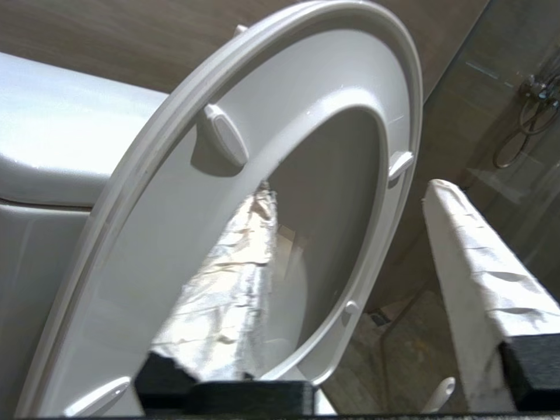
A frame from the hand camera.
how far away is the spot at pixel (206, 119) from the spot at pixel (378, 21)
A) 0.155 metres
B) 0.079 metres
A
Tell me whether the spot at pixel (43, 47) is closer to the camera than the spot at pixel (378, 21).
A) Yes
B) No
B
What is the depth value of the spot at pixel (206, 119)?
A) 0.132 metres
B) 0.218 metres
B
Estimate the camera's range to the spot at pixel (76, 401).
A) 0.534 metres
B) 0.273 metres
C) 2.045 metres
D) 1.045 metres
B
